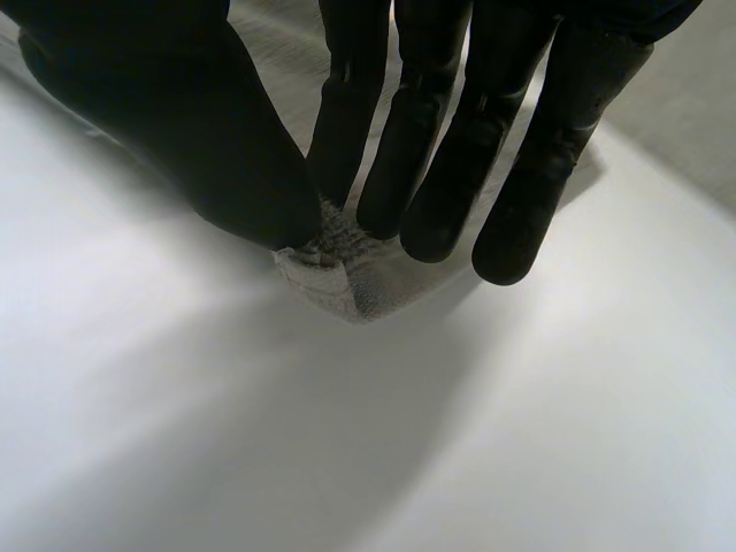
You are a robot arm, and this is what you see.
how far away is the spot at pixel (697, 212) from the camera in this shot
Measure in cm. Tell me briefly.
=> The distance between the lens and the spot at pixel (697, 212) is 47.8 cm.
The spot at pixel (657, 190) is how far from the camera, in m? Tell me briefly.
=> The spot at pixel (657, 190) lies at roughly 0.478 m from the camera.
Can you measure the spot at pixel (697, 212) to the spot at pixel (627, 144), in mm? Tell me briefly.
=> Between the spot at pixel (697, 212) and the spot at pixel (627, 144), the distance is 119 mm.
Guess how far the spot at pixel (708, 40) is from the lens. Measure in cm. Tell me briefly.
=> The depth of the spot at pixel (708, 40) is 47.1 cm.
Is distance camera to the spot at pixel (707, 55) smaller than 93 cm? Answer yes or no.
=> yes
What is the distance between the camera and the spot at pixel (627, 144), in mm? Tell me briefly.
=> Measured from the camera, the spot at pixel (627, 144) is 545 mm away.
